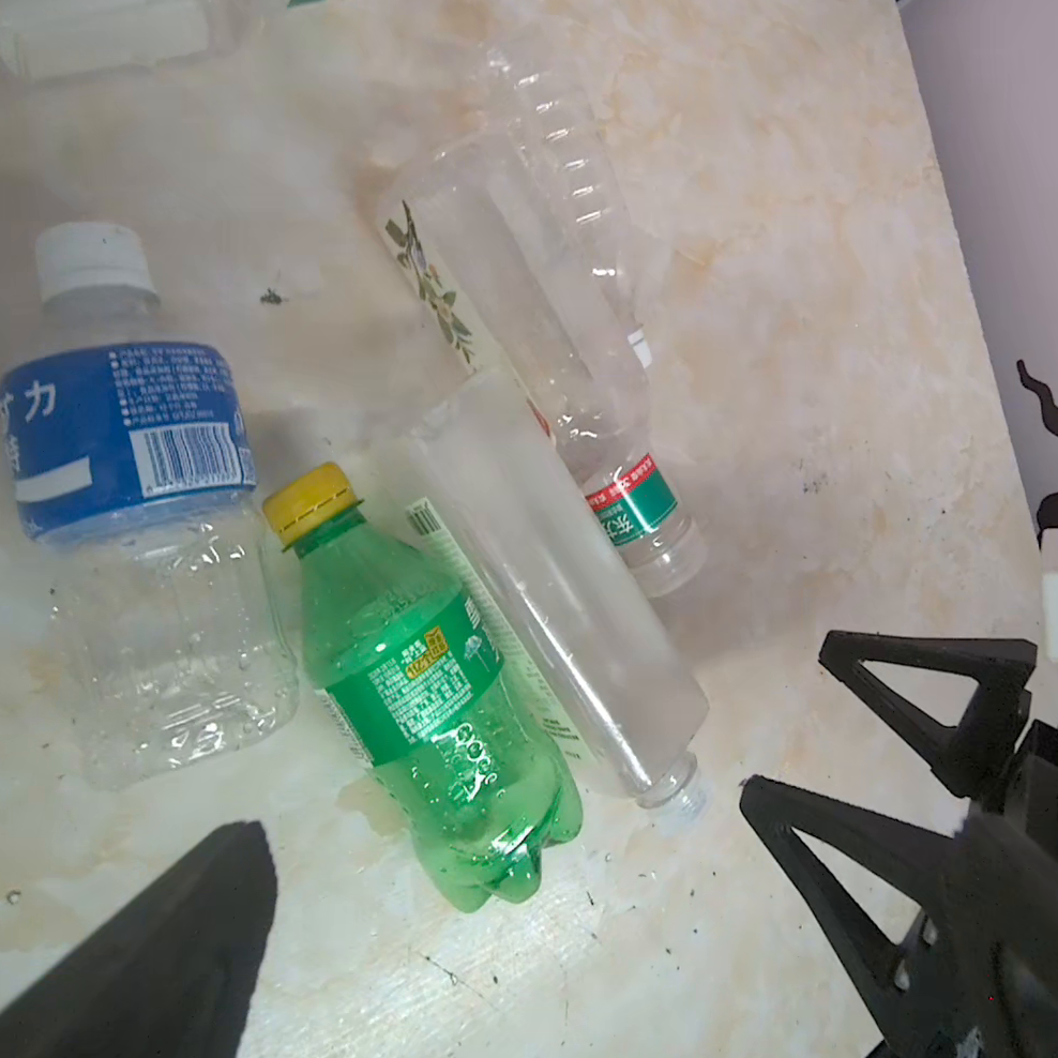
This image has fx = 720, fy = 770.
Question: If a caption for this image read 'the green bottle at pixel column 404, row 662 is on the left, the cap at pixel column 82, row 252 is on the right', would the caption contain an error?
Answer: yes

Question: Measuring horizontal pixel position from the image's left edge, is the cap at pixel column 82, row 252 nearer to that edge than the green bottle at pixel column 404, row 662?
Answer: yes

